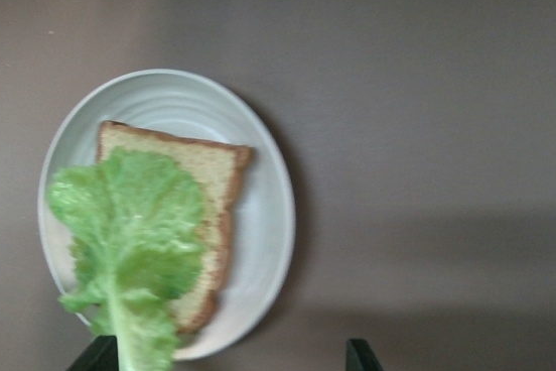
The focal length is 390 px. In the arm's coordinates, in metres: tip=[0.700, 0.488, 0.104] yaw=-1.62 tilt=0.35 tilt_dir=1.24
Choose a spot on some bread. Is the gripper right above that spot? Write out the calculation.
Bread: pixel (215, 190)
Spot straight below the gripper: (296, 290)
Gap right in the picture: about -0.045 m
Gap up in the picture: about 0.068 m
Picture right, in the arm's axes = (cos(yaw), sin(yaw)) = (cos(-1.62), sin(-1.62)) = (-0.049, -0.999)
Picture up, in the arm's axes = (-sin(yaw), cos(yaw)) = (0.999, -0.049)
Move = gap right * picture right + gap up * picture up = -0.045 * (-0.049, -0.999) + 0.068 * (0.999, -0.049) = (0.070, 0.042) m
New position = tip + move = (0.700, 0.488) + (0.070, 0.042) = (0.770, 0.530) m
Length of the move = sqrt(0.070^2 + 0.042^2) = 0.082 m
Lined up (within 0.02 m)? 0.082 >= 0.02, so no
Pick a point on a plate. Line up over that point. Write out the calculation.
Plate: pixel (265, 230)
Spot straight below the gripper: (296, 290)
Gap right in the picture: about -0.017 m
Gap up in the picture: about 0.041 m
Picture right, in the arm's axes = (cos(yaw), sin(yaw)) = (cos(-1.62), sin(-1.62)) = (-0.049, -0.999)
Picture up, in the arm's axes = (-sin(yaw), cos(yaw)) = (0.999, -0.049)
Move = gap right * picture right + gap up * picture up = -0.017 * (-0.049, -0.999) + 0.041 * (0.999, -0.049) = (0.042, 0.015) m
New position = tip + move = (0.700, 0.488) + (0.042, 0.015) = (0.742, 0.503) m
Length of the move = sqrt(0.042^2 + 0.015^2) = 0.045 m
Lined up before moving (within 0.02 m)? 0.045 >= 0.02, so no
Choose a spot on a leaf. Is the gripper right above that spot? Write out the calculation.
Leaf: pixel (132, 248)
Spot straight below the gripper: (296, 290)
Gap right in the picture: about -0.088 m
Gap up in the picture: about 0.033 m
Picture right, in the arm's axes = (cos(yaw), sin(yaw)) = (cos(-1.62), sin(-1.62)) = (-0.049, -0.999)
Picture up, in the arm's axes = (-sin(yaw), cos(yaw)) = (0.999, -0.049)
Move = gap right * picture right + gap up * picture up = -0.088 * (-0.049, -0.999) + 0.033 * (0.999, -0.049) = (0.037, 0.086) m
New position = tip + move = (0.700, 0.488) + (0.037, 0.086) = (0.737, 0.574) m
Length of the move = sqrt(0.037^2 + 0.086^2) = 0.094 m
Lined up (within 0.02 m)? 0.094 >= 0.02, so no
